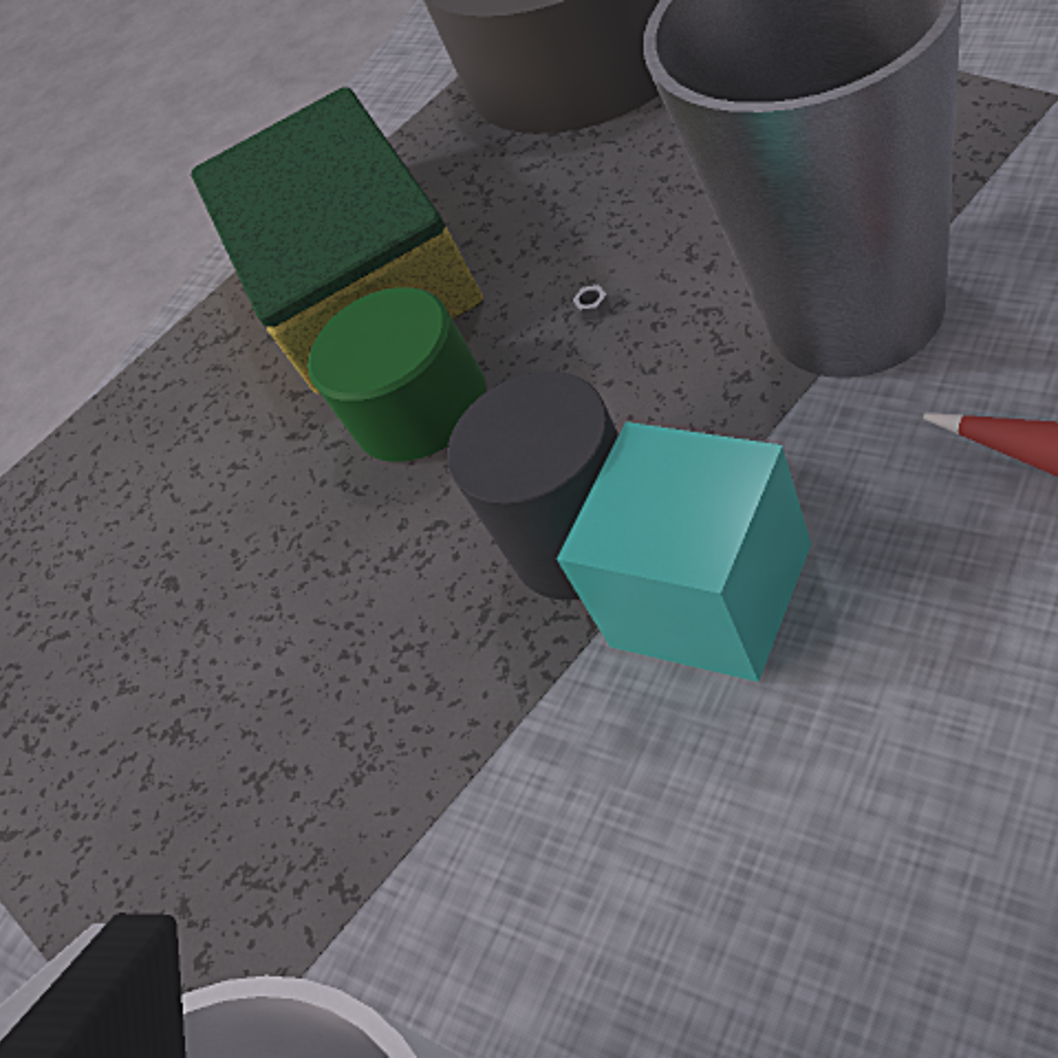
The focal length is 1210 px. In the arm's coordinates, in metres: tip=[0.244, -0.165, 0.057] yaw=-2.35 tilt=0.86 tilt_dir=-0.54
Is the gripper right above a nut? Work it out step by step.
Nut: at (587, 298)
Going straight down, the gripper lands: below the image
Gap right in the image: about -0.071 m
Gap up in the image: about 0.250 m
Image right, in the arm's axes = (cos(yaw), sin(yaw)) = (cos(-2.35), sin(-2.35)) = (-0.703, -0.711)
Image up, in the arm's axes = (-sin(yaw), cos(yaw)) = (0.711, -0.703)
Move = gap right * image right + gap up * image up = -0.071 * (-0.703, -0.711) + 0.250 * (0.711, -0.703) = (0.228, -0.125) m
Target = tip + move = (0.244, -0.165) + (0.228, -0.125) = (0.472, -0.290) m
Length of the move = sqrt(0.228^2 + (-0.125)^2) = 0.260 m
Lined up (within 0.02 m)? 0.260 >= 0.02, so no
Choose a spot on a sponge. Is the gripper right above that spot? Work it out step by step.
Sponge: at (327, 221)
Going straight down, the gripper lands: below the image
Gap right in the image: about -0.148 m
Gap up in the image: about 0.266 m
Image right, in the arm's axes = (cos(yaw), sin(yaw)) = (cos(-2.35), sin(-2.35)) = (-0.703, -0.711)
Image up, in the arm's axes = (-sin(yaw), cos(yaw)) = (0.711, -0.703)
Move = gap right * image right + gap up * image up = -0.148 * (-0.703, -0.711) + 0.266 * (0.711, -0.703) = (0.293, -0.082) m
Target = tip + move = (0.244, -0.165) + (0.293, -0.082) = (0.537, -0.247) m
Length of the move = sqrt(0.293^2 + (-0.082)^2) = 0.304 m
Lined up (within 0.02 m)? 0.304 >= 0.02, so no
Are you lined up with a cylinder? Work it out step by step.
Cylinder: at (532, 468)
Going straight down, the gripper lands: below the image
Gap right in the image: about -0.063 m
Gap up in the image: about 0.148 m
Image right, in the arm's axes = (cos(yaw), sin(yaw)) = (cos(-2.35), sin(-2.35)) = (-0.703, -0.711)
Image up, in the arm's axes = (-sin(yaw), cos(yaw)) = (0.711, -0.703)
Move = gap right * image right + gap up * image up = -0.063 * (-0.703, -0.711) + 0.148 * (0.711, -0.703) = (0.150, -0.059) m
Target = tip + move = (0.244, -0.165) + (0.150, -0.059) = (0.394, -0.224) m
Length of the move = sqrt(0.150^2 + (-0.059)^2) = 0.161 m
Lined up (within 0.02 m)? 0.161 >= 0.02, so no
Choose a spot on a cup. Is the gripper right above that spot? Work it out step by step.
Cup: at (825, 164)
Going straight down, the gripper lands: below the image
Gap right in the image: about 0.014 m
Gap up in the image: about 0.194 m
Image right, in the arm's axes = (cos(yaw), sin(yaw)) = (cos(-2.35), sin(-2.35)) = (-0.703, -0.711)
Image up, in the arm's axes = (-sin(yaw), cos(yaw)) = (0.711, -0.703)
Move = gap right * image right + gap up * image up = 0.014 * (-0.703, -0.711) + 0.194 * (0.711, -0.703) = (0.128, -0.146) m
Target = tip + move = (0.244, -0.165) + (0.128, -0.146) = (0.372, -0.311) m
Length of the move = sqrt(0.128^2 + (-0.146)^2) = 0.194 m
Lined up (within 0.02 m)? 0.194 >= 0.02, so no
